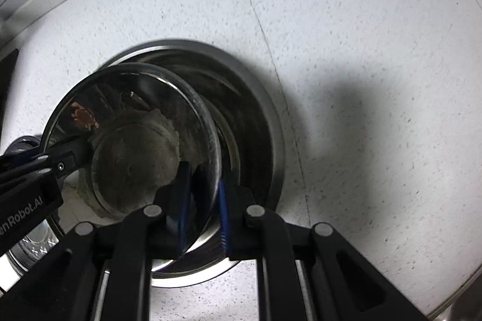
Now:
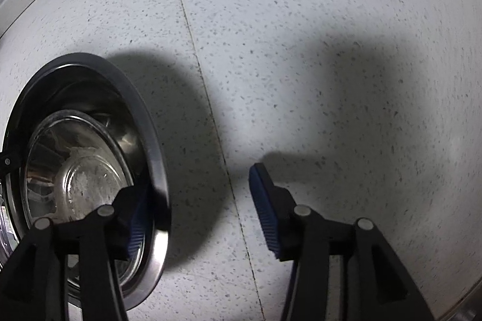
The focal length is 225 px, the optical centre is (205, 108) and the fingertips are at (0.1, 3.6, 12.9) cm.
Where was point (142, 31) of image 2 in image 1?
[224, 36]
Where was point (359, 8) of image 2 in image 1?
[386, 45]
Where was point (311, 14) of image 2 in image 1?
[355, 45]
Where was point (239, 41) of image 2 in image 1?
[306, 57]
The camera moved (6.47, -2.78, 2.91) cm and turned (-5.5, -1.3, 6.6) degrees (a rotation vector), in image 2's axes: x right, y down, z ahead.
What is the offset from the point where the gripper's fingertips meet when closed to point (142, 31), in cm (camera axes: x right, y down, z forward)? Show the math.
Same point in image 1: (224, 36)
Lens distortion: small
With the camera's turn undone = (224, 36) rotated by (5.5, 1.3, -6.6) degrees = (220, 9)
Parallax in x = 220 − 142 = 78 px
Pixels from centre = 220 − 205 = 15 px
Depth = (focal length × move right − pixels from centre × move ahead) / parallax = (225 × 6.47 − 15 × 2.91) / 78 = (1455.75 − 43.65) / 78 = 1412.1 / 78 = 18.1 cm
Right of the camera ≈ -5.4 cm
Down from the camera ≈ -6.7 cm
Offset = (right, down, depth) − fingertips = (-5.4, -6.7, 18.1) − (0.1, 3.6, 12.9) = (-5.5, -10.3, 5.2) cm
If I closed now, would that point be between the fingertips? no
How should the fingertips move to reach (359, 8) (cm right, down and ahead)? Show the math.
Same point in image 1: (386, 45)
Lens distortion: too large to triangulate
Depth ≈ 12.8 cm
Right of the camera ≈ 11.7 cm
Down from the camera ≈ -7.6 cm
Offset = (right, down, depth) − fingertips = (11.7, -7.6, 12.8) − (0.1, 3.6, 12.9) = (11.6, -11.2, -0.1) cm
If I closed now, would that point be between the fingertips? no
